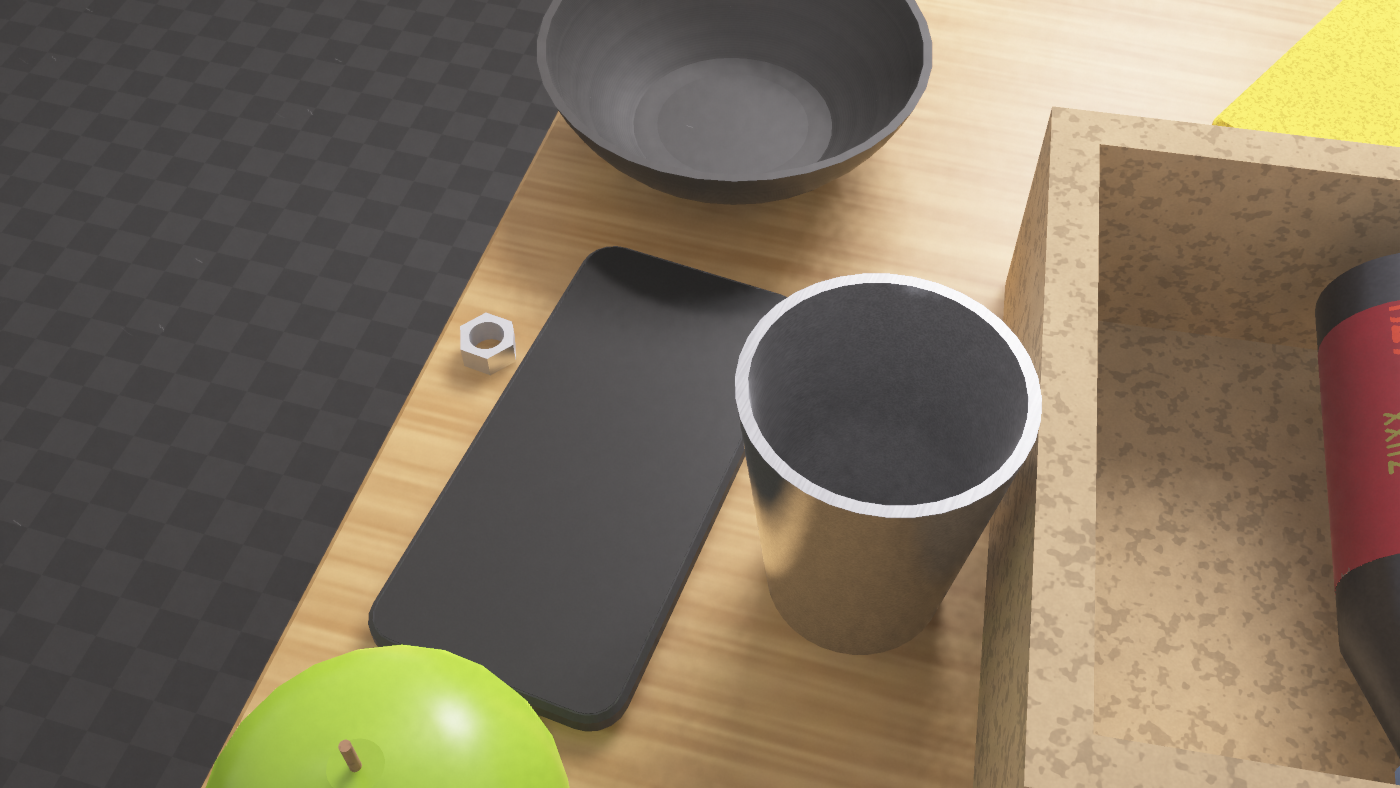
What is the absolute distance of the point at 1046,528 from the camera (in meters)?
0.303

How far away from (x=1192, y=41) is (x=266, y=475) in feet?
3.392

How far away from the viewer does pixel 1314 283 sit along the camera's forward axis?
404 millimetres

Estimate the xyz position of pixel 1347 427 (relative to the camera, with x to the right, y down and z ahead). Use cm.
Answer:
(16.5, 0.9, 35.0)

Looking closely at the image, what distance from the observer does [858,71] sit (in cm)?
48.7

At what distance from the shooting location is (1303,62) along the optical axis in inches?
17.84

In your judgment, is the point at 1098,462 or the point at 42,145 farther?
the point at 42,145

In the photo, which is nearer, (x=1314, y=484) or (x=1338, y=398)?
(x=1338, y=398)

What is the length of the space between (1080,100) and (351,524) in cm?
29.8

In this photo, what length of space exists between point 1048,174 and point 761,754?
17.2 cm

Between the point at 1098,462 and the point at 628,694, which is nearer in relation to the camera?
the point at 628,694

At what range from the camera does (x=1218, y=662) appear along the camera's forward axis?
0.362 meters

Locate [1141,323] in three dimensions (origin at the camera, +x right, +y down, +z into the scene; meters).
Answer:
(0.138, -0.022, 0.430)

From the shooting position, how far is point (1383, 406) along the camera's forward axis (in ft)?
1.124

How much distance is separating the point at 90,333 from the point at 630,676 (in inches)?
49.38

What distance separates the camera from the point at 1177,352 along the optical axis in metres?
0.425

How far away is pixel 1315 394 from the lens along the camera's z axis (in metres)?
0.415
